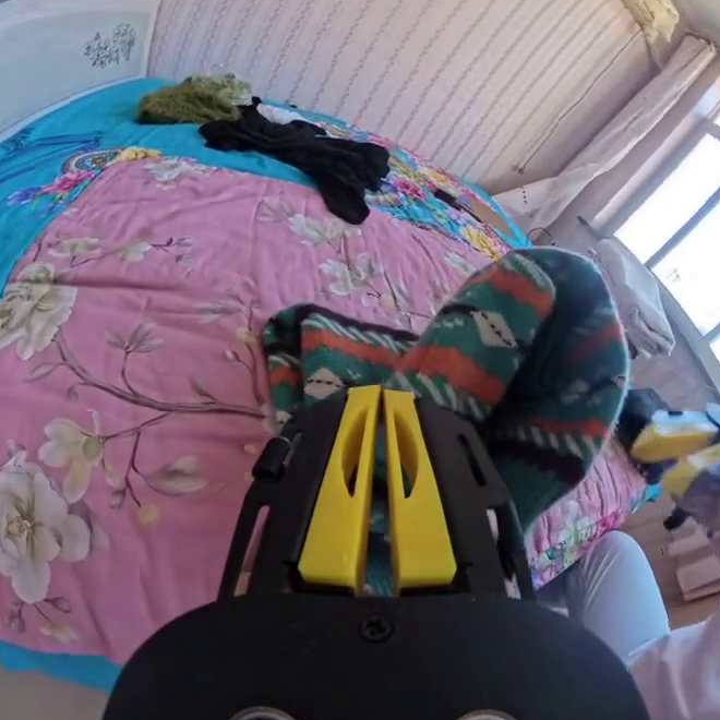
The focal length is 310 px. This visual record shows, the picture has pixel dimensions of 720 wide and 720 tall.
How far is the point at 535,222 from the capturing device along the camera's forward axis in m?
1.65

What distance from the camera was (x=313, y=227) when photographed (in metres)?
0.52

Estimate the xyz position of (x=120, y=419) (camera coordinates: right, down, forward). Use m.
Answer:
(-0.199, 0.044, 0.208)

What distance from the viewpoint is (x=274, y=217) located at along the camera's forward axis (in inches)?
18.83

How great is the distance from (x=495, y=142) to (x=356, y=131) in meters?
0.82

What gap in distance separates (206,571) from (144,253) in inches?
14.05

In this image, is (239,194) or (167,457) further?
(239,194)

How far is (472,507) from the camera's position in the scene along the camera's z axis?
6.9cm

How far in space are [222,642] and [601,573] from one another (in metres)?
0.63

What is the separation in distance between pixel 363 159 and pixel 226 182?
41.2 centimetres

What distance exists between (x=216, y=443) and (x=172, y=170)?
536 mm

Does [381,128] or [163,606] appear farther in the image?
[381,128]

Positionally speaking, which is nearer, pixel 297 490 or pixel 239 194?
pixel 297 490

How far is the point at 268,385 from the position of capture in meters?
0.29

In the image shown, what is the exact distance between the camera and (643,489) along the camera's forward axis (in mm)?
507

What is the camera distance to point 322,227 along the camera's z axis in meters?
0.53

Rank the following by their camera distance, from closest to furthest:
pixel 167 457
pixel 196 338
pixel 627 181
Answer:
1. pixel 167 457
2. pixel 196 338
3. pixel 627 181

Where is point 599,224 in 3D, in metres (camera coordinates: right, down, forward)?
(1.471, -0.898, 1.467)

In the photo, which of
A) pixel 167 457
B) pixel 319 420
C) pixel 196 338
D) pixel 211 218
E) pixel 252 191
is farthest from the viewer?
pixel 252 191

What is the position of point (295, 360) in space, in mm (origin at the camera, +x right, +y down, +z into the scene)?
(-62, 0, 293)

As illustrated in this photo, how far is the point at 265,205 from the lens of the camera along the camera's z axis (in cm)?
49.0

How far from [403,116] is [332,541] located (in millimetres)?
1807

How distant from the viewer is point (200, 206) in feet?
1.38
